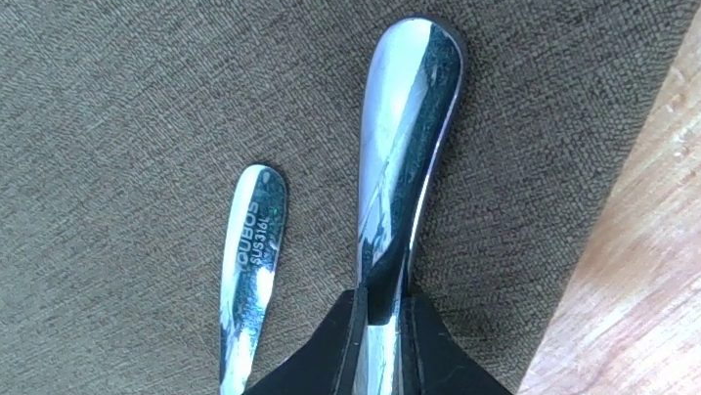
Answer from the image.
[request] Which is the far one, the surface at (272,279) or the utensil at (407,108)?
[1] the surface at (272,279) [2] the utensil at (407,108)
[reply] 1
[request] The surface at (225,229) and the surface at (265,4): which of them is farther from the lens?
[1] the surface at (265,4) [2] the surface at (225,229)
[reply] 2
[request] please estimate depth for the surface at (494,109)
[1] 19.0 inches [2] 37.7 inches [3] 4.8 inches [4] 9.6 inches
[reply] 3
[request] Camera-to-surface at (225,200) range?
[1] 3.6 inches [2] 6.1 inches
[reply] 2
[request] How far away from the viewer does the surface at (230,36) sit?
[1] 5.5 inches [2] 9.8 inches
[reply] 1
[request] Determine whether the surface at (11,17) is positioned at a distance of less than 4 inches from the camera.
[1] No [2] Yes
[reply] 1
[request] I need the actual distance from the utensil at (407,108) to the surface at (225,200), not the on-screen one.
[1] 2.2 inches [2] 4.3 inches [3] 3.1 inches
[reply] 1
